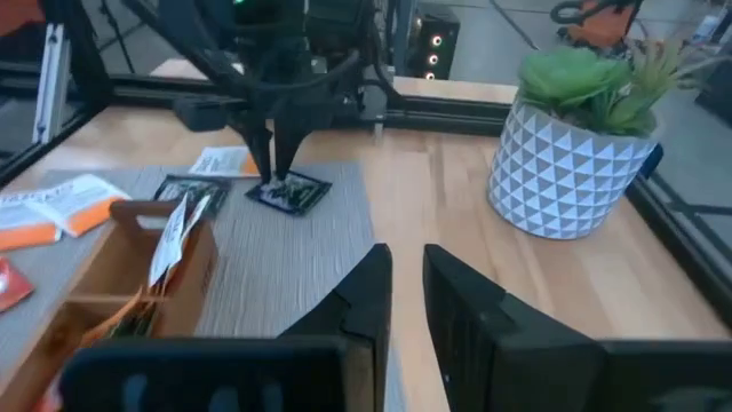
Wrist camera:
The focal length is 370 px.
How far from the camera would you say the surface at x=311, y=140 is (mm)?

The camera is 497 millimetres from the surface at x=311, y=140.

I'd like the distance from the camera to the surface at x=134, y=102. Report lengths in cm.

Its depth is about 53.8 centimetres.

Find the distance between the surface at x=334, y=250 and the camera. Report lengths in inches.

I'd say 14.0 inches.

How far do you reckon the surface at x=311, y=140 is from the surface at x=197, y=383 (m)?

Looks like 0.477 metres.

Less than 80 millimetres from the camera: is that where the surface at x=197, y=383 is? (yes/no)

Yes.

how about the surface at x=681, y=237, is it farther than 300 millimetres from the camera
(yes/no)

Yes.

